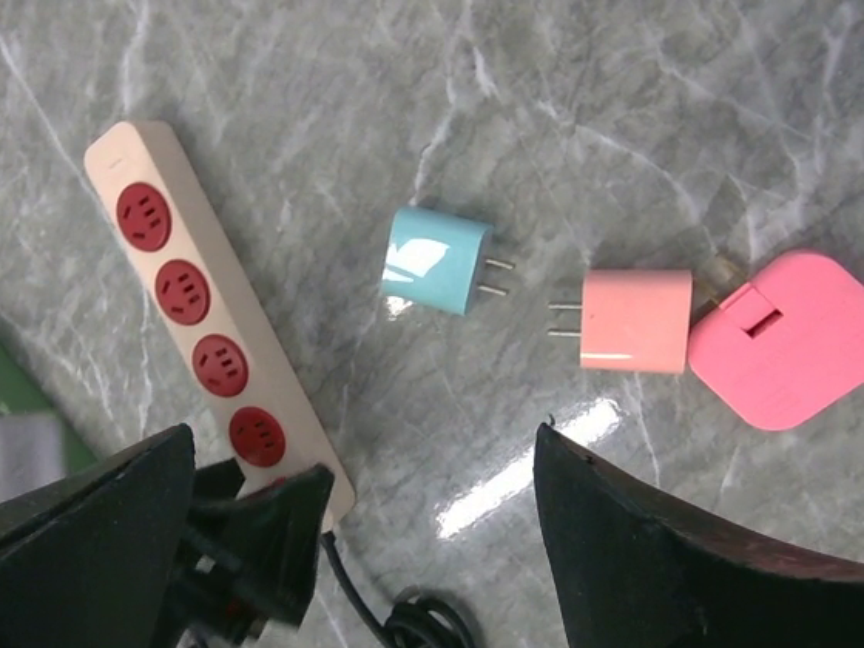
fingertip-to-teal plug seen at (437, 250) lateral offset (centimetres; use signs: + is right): 2.9
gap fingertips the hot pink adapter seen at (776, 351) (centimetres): 19.0
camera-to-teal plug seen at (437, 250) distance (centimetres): 27.3
